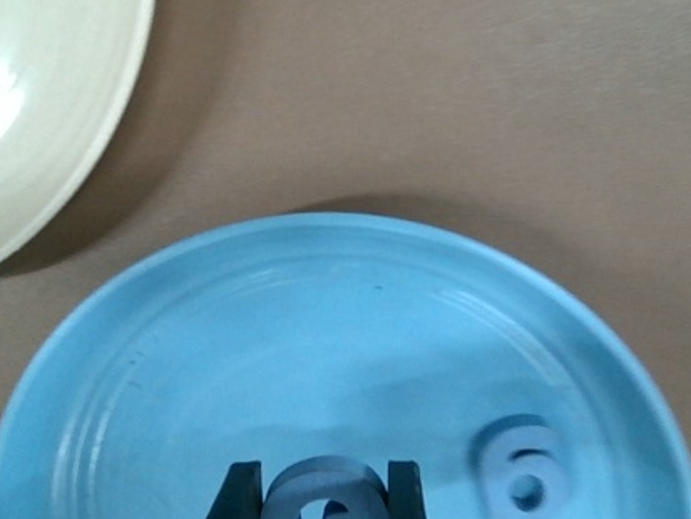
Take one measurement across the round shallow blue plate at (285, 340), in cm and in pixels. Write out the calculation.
Actual size ≈ 17.4 cm
Edges: (19, 388), (679, 431)
Size in the image = √((679 - 19)² + (431 - 388)²) = 661 px
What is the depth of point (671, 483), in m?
0.17
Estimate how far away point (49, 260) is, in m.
0.19
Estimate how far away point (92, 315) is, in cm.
17.1
